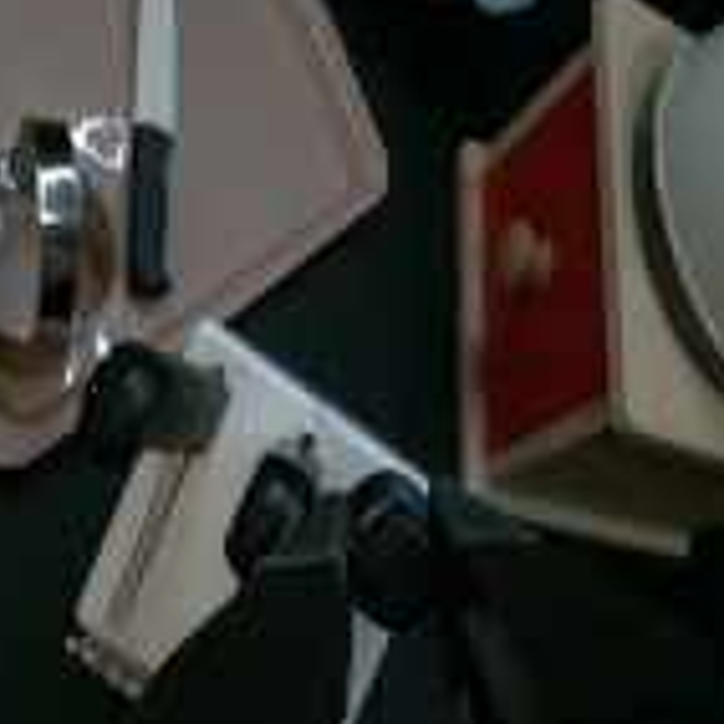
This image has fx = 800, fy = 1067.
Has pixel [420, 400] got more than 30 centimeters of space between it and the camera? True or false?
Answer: true
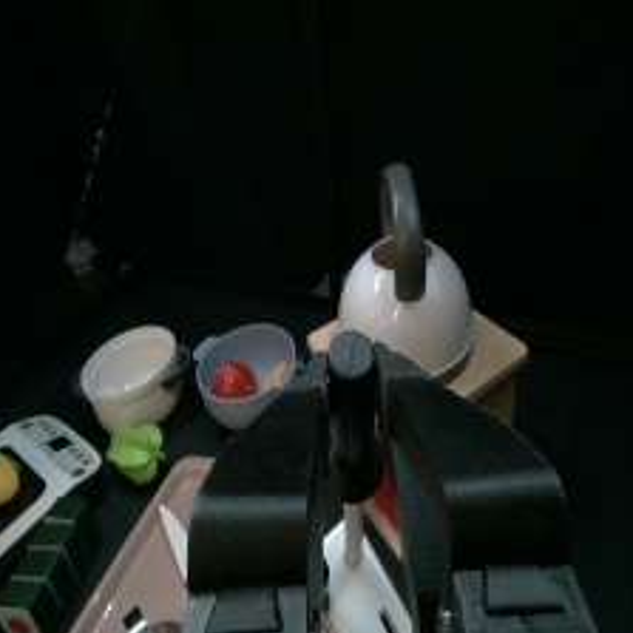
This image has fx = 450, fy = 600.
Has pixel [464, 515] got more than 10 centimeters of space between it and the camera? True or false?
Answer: false
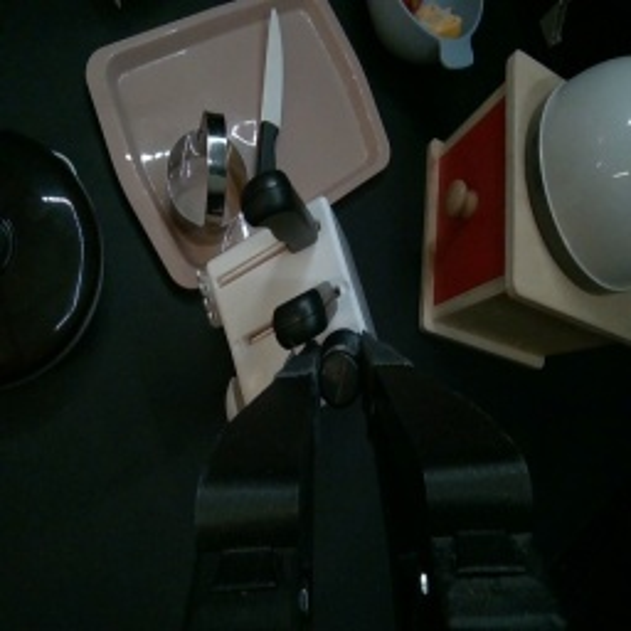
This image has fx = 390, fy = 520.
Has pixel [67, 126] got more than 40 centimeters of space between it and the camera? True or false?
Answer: false
